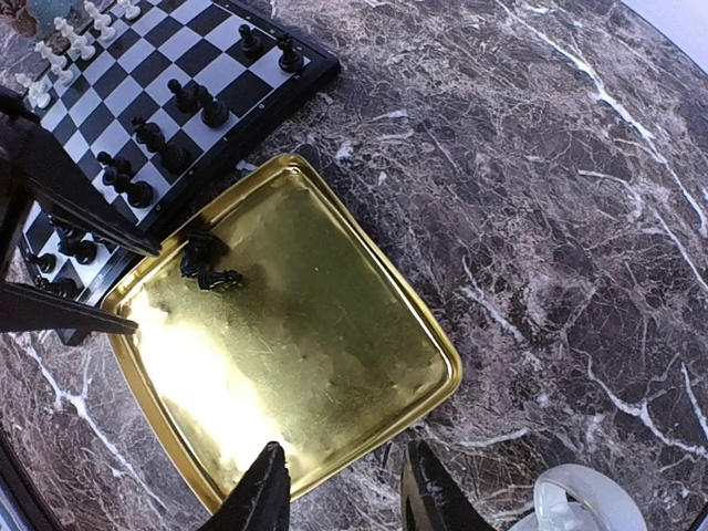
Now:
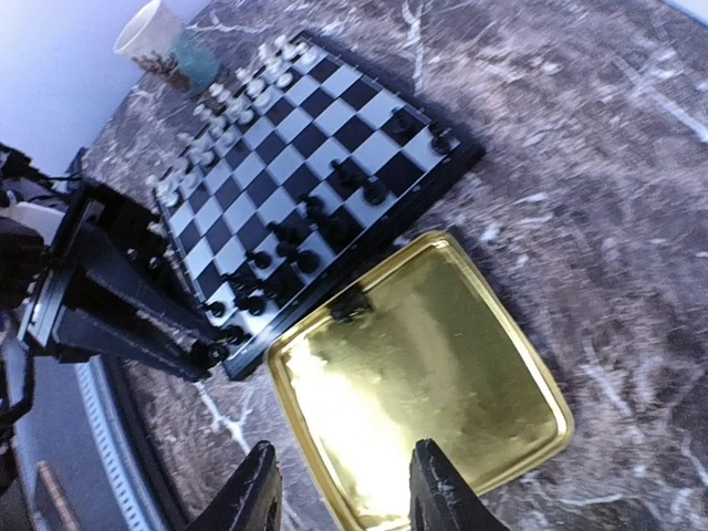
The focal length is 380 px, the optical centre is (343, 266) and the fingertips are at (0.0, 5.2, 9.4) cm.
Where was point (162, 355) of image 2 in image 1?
out of view
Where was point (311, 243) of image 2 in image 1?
[145, 174]
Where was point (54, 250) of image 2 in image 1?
out of view
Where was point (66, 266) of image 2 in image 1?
out of view
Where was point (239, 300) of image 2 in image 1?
[65, 245]
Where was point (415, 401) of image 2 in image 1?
[271, 350]
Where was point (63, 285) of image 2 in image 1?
out of view
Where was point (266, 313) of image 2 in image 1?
[96, 260]
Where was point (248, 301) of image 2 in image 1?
[76, 247]
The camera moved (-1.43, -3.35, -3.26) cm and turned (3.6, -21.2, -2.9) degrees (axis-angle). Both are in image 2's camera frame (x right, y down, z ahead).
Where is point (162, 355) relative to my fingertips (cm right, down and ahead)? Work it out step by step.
Same point in image 1: out of view, so can't triangulate
Estimated depth: about 15.7 cm
Right of the camera: about -8.3 cm
Down from the camera: about 4.1 cm
From the fingertips = (right, down, depth) - fingertips = (-8.3, 4.1, 15.7) - (0.0, 5.2, 9.4) = (-8.3, -1.1, 6.3) cm
Between the fingers? no
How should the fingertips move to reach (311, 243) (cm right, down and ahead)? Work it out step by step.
Same point in image 1: (145, 174)
Lens distortion: too large to triangulate
Estimated depth: about 30.2 cm
Right of the camera = (x - centre x) * depth / focal length = (311 - 343) * 30.2 / 380 = -2.5 cm
Down from the camera = (y - centre y) * depth / focal length = (243 - 266) * 30.2 / 380 = -1.8 cm
From the fingertips = (right, down, depth) - fingertips = (-2.5, -1.8, 30.2) - (0.0, 5.2, 9.4) = (-2.5, -7.0, 20.8) cm
Between the fingers? no
